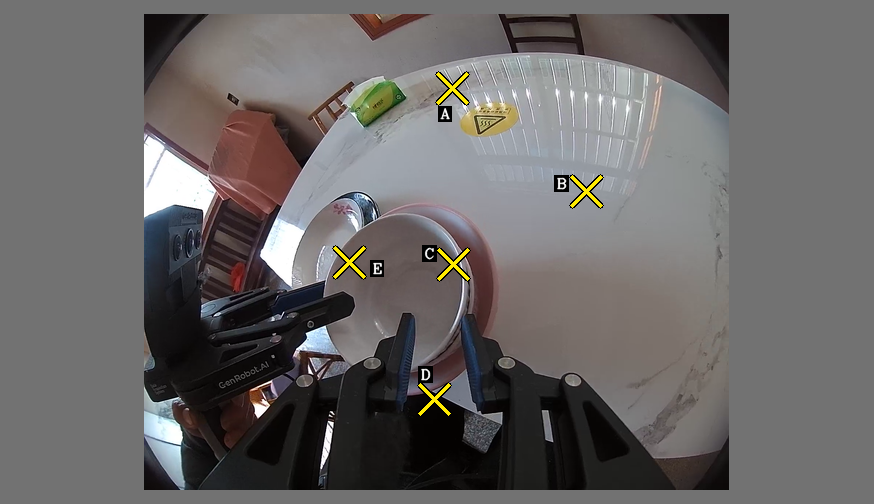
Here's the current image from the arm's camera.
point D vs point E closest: Point E.
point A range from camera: 38 cm.
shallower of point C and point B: Point C.
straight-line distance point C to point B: 18 cm.
